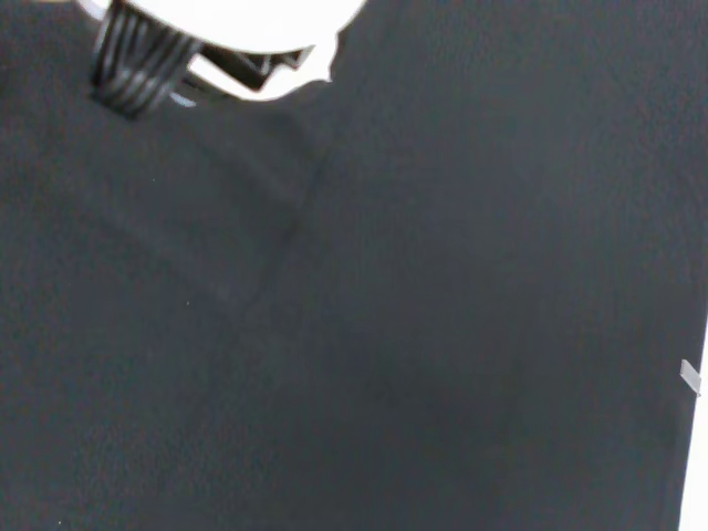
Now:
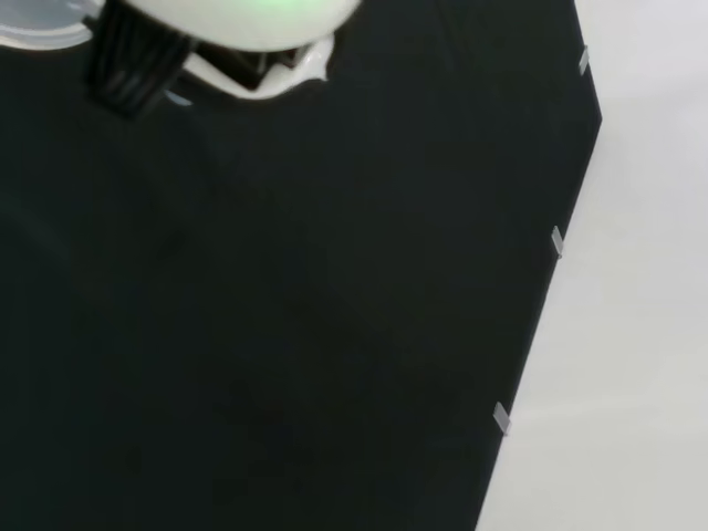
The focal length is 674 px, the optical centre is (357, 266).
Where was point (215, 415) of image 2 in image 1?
[362, 417]
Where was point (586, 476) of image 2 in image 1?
out of view
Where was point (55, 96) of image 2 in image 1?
[142, 124]
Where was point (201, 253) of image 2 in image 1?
[316, 254]
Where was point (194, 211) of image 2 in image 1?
[299, 213]
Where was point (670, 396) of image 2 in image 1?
out of view
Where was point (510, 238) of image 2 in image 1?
[659, 183]
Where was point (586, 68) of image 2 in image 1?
out of view
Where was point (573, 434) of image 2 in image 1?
out of view
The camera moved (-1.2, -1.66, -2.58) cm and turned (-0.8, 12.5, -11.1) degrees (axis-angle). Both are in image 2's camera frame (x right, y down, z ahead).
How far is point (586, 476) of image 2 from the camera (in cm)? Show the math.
Same point in image 1: out of view, so can't triangulate
Depth ≈ 65.6 cm
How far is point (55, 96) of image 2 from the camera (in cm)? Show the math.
Same point in image 1: (142, 124)
Lens distortion: small
With the camera's turn undone = (142, 124) rotated by (0.8, -12.5, 11.1) degrees = (2, 42)
Shift in y = 42 − 96 = -54 px
Pixels from centre = 42 − 266 = -224 px
Depth = (focal length × move down − pixels from centre × move ahead) ÷ shift = (674 × (-1.66) − (-224) × (-2.58)) ÷ (-54) = (-1118.84 − 577.92) ÷ (-54) = -1696.76 ÷ (-54) = 31.4 cm
